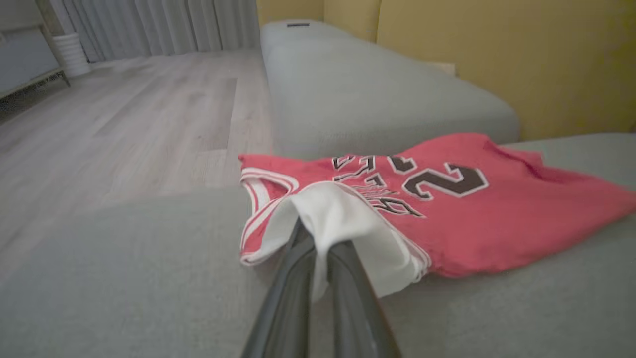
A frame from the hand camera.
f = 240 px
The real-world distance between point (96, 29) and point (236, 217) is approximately 390.2 centimetres.
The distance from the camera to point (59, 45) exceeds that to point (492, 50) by 134.3 centimetres.
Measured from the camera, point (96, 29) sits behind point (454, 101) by 205.4 centimetres.
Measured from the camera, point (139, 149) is 112.5 centimetres away.
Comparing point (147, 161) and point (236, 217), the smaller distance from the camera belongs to point (236, 217).
